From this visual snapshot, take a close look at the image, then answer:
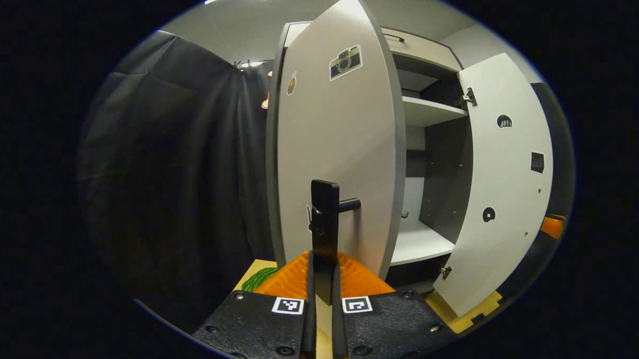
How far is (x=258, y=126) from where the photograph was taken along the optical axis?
77.2 cm

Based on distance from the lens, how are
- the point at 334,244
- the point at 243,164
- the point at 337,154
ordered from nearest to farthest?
1. the point at 334,244
2. the point at 337,154
3. the point at 243,164

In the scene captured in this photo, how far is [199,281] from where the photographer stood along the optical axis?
48.8 centimetres

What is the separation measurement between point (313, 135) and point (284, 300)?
0.495 feet

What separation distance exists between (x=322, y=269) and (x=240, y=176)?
809 mm

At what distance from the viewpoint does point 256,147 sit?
0.787 metres

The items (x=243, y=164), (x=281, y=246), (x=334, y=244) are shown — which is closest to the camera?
(x=334, y=244)

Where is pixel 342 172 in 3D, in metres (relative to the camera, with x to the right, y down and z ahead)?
(0.018, -0.006, 0.133)

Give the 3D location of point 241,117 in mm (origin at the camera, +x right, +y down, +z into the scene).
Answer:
(-406, -367, 758)

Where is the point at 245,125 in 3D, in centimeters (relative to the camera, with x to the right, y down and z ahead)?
(-38.4, -31.6, 76.5)

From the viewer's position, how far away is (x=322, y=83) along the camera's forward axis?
138mm

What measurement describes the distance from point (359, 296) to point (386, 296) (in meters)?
0.015

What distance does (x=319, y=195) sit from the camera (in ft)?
0.370

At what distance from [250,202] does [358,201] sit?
0.816m

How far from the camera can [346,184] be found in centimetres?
13.0

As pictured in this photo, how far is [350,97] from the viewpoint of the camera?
114mm

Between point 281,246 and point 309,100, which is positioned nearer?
point 309,100

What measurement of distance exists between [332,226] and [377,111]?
0.092m

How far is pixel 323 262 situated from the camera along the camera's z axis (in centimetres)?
11.1

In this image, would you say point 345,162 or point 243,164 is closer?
point 345,162

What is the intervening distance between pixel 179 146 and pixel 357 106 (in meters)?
0.725

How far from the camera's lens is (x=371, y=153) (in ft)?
0.352

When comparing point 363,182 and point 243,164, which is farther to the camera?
point 243,164
